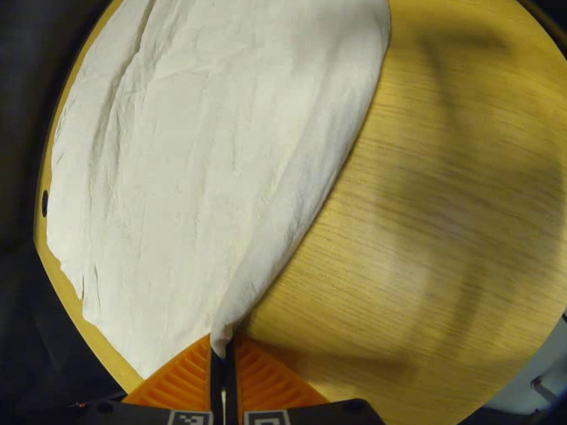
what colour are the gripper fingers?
the gripper fingers are orange.

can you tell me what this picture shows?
a gripper with orange fingers is at the edge of a white cloth lying on a wooden surface.

Quick one: the wooden table at [450, 210] or the surface at [174, 110], which is farther out from the camera? Reply in plain English.
Between the surface at [174, 110] and the wooden table at [450, 210], the more distant from the lens is the surface at [174, 110].

what depth is the spot at [212, 125] at
Reply in plain English.
The spot at [212, 125] sits 142 mm from the camera.

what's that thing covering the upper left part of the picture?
it's a piece of white cloth.

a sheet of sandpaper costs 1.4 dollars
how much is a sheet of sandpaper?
1.4 dollars

